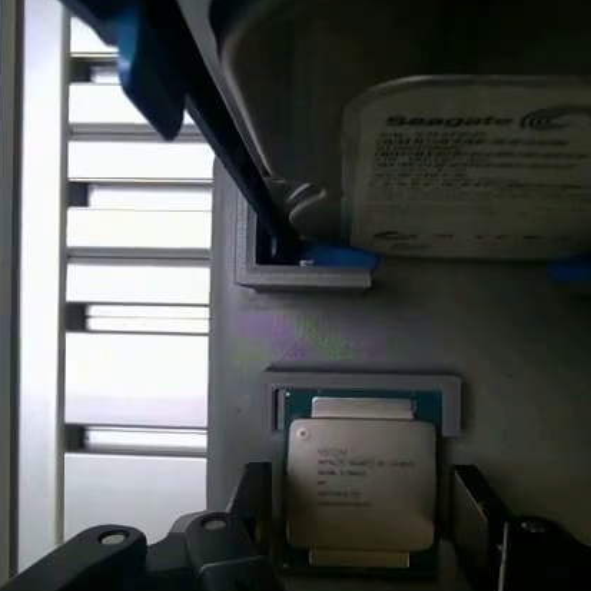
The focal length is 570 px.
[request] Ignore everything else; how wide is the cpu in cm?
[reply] 4.2 cm
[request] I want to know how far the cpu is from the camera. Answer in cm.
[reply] 15.4 cm
